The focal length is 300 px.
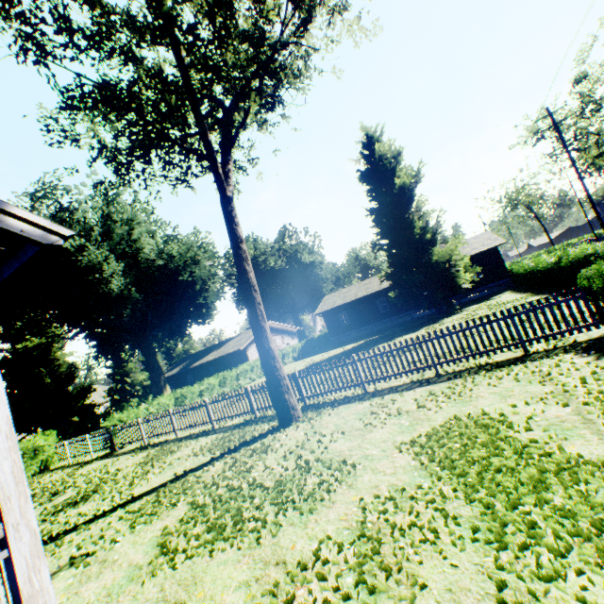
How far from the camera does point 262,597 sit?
3.48 meters

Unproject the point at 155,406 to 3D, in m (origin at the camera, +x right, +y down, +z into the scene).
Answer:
(-9.38, 6.66, 19.30)

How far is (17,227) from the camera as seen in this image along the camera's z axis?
9.10ft

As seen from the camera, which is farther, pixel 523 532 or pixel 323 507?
pixel 323 507

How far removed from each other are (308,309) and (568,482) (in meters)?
58.8

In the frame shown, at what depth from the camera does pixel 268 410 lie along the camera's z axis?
41.7 feet

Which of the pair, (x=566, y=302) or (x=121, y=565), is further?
(x=566, y=302)

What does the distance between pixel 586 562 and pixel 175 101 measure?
39.9 feet

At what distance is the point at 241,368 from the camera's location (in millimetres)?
27594

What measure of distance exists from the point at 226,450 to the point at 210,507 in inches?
147

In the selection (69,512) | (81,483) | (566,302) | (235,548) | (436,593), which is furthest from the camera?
(81,483)

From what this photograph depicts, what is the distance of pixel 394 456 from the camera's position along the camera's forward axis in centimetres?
560

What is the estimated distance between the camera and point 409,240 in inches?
1104

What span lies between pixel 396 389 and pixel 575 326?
516 centimetres

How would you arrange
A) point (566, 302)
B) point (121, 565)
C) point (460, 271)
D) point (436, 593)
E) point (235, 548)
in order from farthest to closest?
1. point (460, 271)
2. point (566, 302)
3. point (121, 565)
4. point (235, 548)
5. point (436, 593)

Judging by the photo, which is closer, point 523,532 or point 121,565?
point 523,532

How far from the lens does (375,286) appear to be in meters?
36.0

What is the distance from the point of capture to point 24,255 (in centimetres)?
311

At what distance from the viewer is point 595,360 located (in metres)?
6.62

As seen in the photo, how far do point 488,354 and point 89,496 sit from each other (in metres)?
13.7

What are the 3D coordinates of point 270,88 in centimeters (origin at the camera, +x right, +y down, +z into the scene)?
(-150, -1015, 1434)

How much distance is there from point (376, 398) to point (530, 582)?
22.9ft

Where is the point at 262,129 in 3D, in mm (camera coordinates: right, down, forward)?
(-2290, -10070, 17656)
